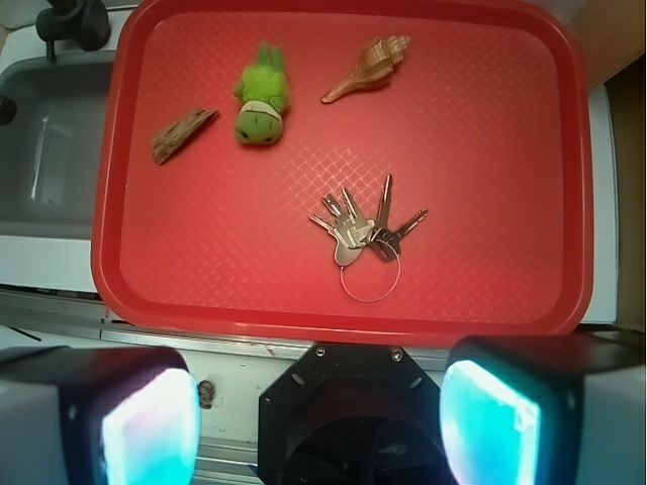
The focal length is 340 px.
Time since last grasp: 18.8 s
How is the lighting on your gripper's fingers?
Bright, bluish glow
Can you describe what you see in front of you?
I see a red tray holding a bunch of keys on a ring, a small green plush toy, a spiral seashell and a piece of wood, with my gripper at the bottom of the view.
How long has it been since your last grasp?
18.8 seconds
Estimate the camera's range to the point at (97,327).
11.2 inches
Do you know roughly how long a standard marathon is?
About 42 kilometres
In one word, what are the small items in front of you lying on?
Tray
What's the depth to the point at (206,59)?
11.2 inches
